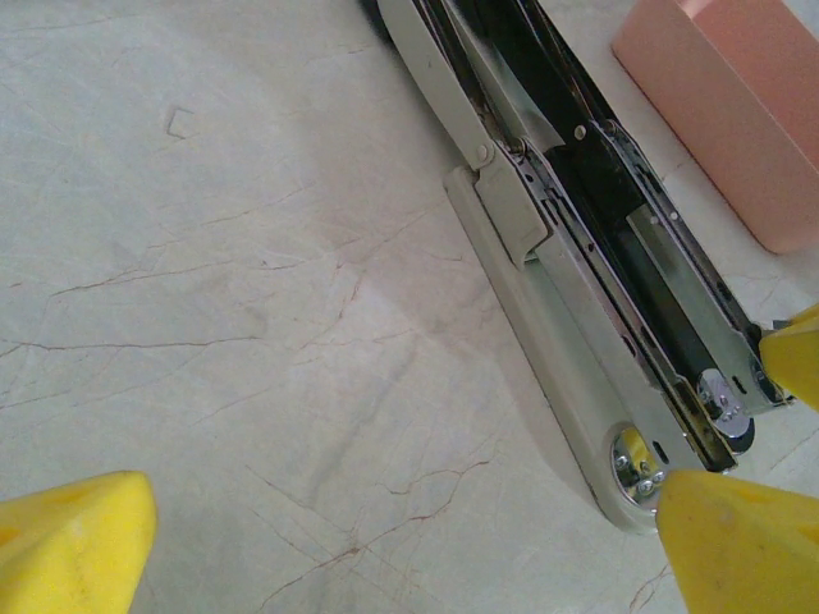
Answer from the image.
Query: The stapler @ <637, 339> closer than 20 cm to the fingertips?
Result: Yes
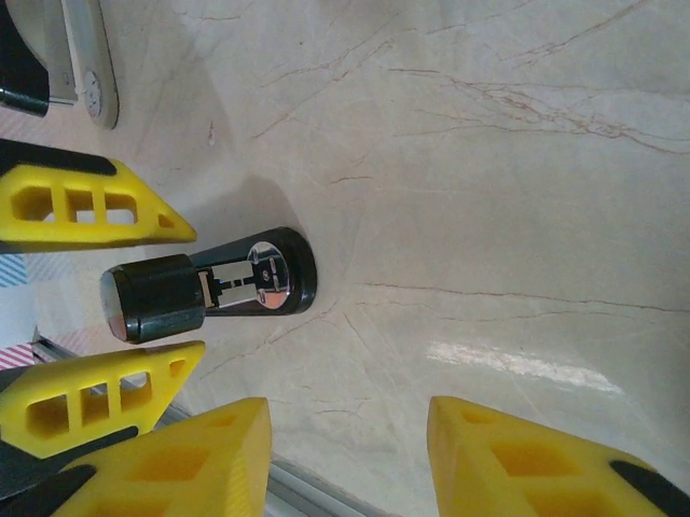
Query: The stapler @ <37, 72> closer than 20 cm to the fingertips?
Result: No
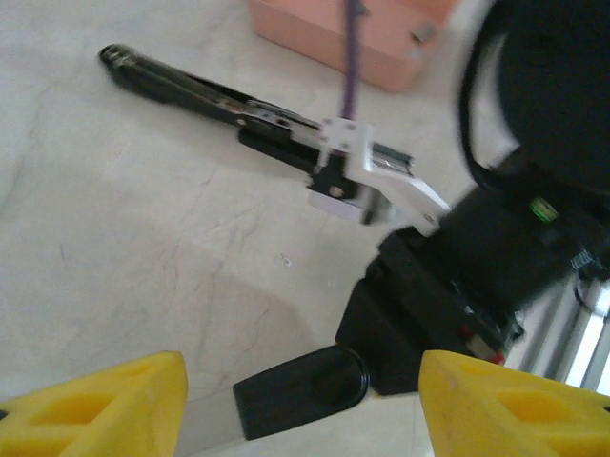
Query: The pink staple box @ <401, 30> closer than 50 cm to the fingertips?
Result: Yes
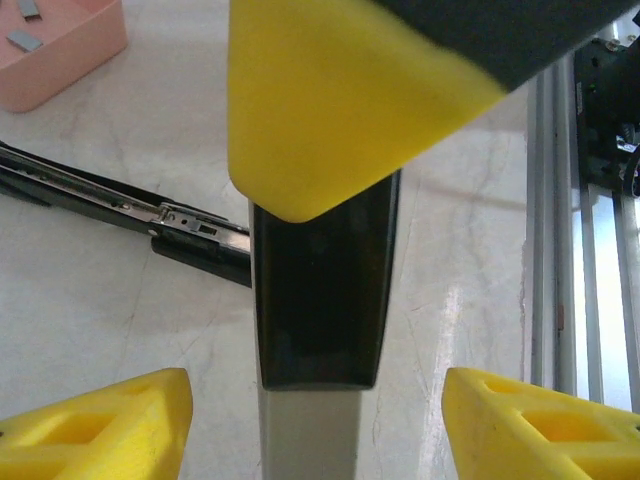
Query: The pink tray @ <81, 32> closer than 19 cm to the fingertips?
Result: No
